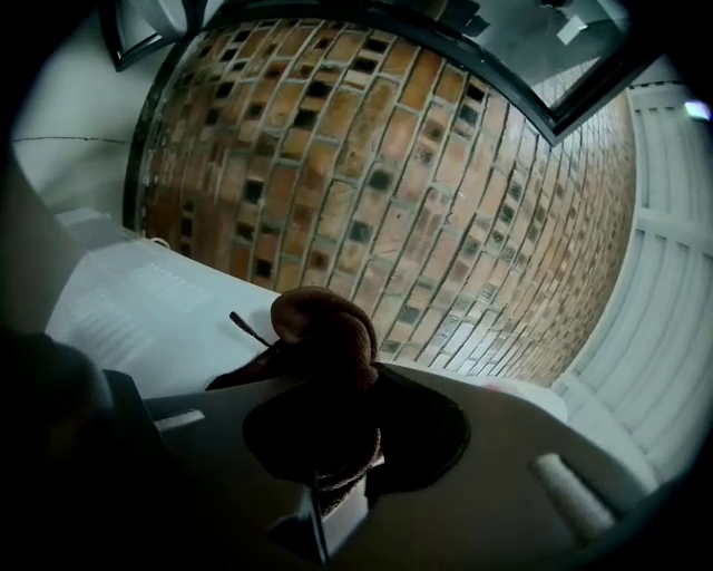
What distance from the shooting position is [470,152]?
0.858 feet

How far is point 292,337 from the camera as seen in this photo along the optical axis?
123 millimetres

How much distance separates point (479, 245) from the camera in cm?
33.4

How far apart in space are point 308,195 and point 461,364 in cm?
64.5

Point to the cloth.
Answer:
(324, 336)

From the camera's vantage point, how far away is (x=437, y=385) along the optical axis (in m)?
0.063

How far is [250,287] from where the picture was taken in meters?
0.193

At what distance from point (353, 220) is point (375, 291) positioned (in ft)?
0.522

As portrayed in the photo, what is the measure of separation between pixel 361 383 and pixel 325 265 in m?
0.288

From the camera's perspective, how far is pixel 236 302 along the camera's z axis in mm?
159

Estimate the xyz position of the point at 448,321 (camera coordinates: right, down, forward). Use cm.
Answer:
(23.5, 11.1, 40.6)

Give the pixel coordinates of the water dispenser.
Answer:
(146, 307)

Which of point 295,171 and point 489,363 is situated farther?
point 489,363

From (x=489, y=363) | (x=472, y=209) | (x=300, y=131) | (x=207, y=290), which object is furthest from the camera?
(x=489, y=363)

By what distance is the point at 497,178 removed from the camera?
27.8cm

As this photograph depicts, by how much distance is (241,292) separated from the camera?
0.579 ft

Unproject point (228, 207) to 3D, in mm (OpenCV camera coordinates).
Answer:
(-282, -155, 295)

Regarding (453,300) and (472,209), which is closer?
(472,209)

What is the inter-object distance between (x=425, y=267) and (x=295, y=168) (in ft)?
1.083
